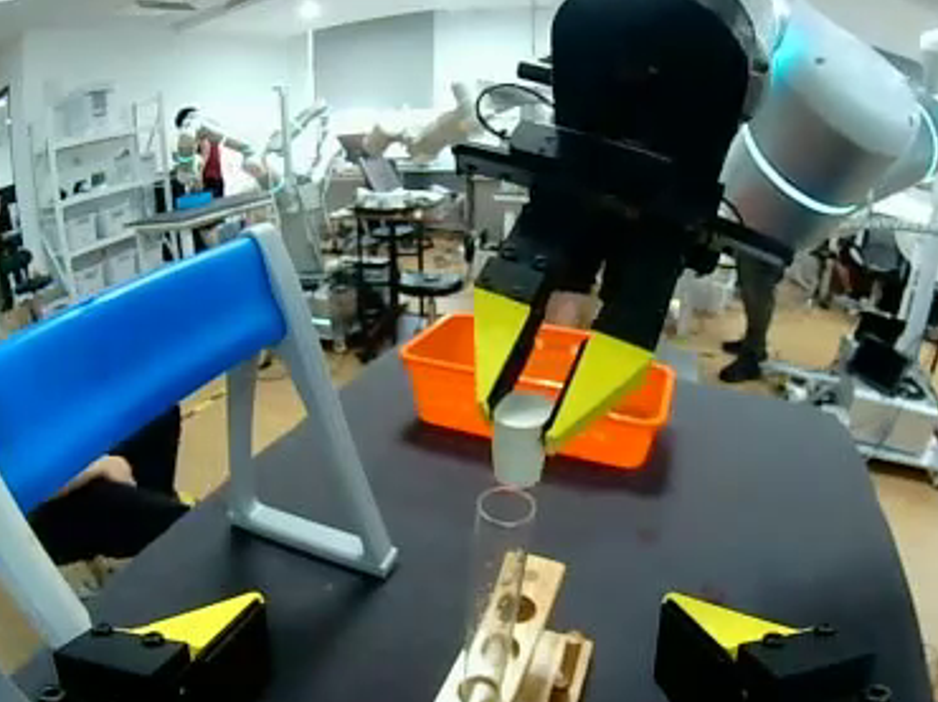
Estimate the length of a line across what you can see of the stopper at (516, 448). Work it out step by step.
Physical size: about 2.9 cm
Edges: (509, 484), (527, 393)
Size in the image = sqrt((527 - 509)^2 + (484 - 393)^2) = 93 px
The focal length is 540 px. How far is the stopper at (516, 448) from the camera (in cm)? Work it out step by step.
Depth = focal length * physical size / size in the image = 540 * 2.9 / 93 = 16.8 cm
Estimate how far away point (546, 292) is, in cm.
17.2
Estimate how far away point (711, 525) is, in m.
0.461
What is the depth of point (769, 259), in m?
0.167
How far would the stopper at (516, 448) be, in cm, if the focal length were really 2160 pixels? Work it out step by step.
Depth = focal length * physical size / size in the image = 2160 * 2.9 / 93 = 67.4 cm
